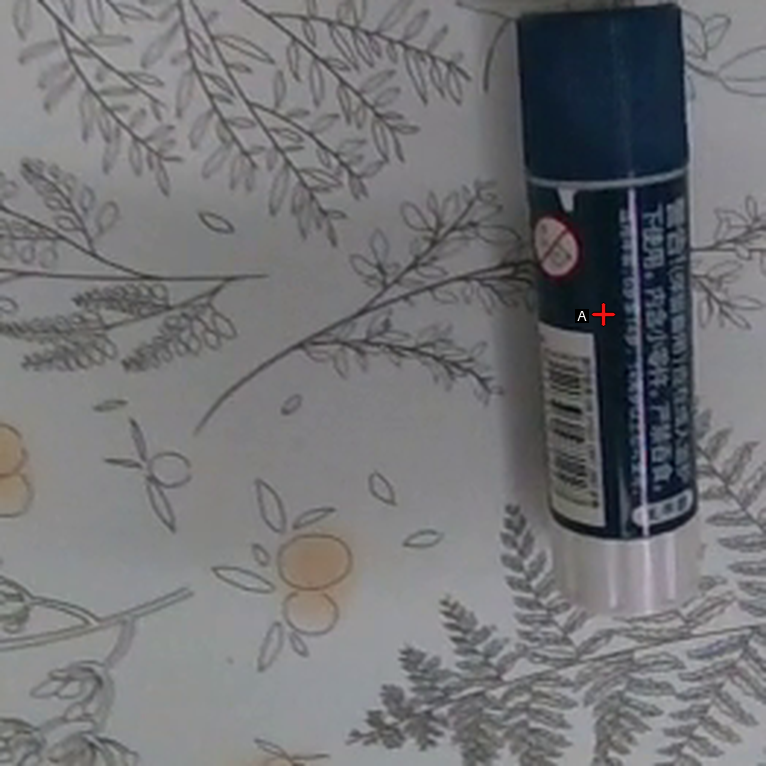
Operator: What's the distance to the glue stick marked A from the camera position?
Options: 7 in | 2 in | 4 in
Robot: 7 in
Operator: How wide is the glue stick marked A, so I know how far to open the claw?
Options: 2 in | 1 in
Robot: 1 in
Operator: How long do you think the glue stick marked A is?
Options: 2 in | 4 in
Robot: 4 in
